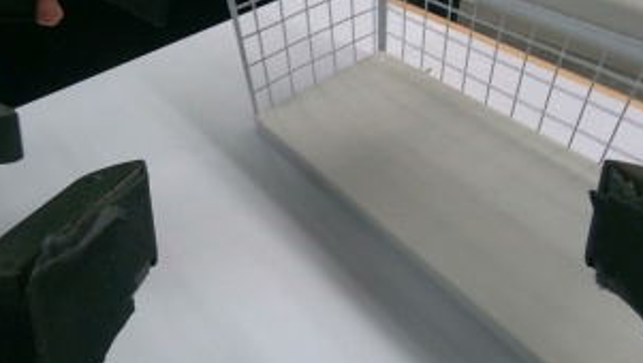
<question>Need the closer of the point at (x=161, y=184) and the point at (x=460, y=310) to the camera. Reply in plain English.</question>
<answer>The point at (x=460, y=310), it seems.</answer>
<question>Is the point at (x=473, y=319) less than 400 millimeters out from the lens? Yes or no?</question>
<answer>Yes</answer>
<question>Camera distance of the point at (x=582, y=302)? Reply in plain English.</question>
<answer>Looks like 263 millimeters.</answer>
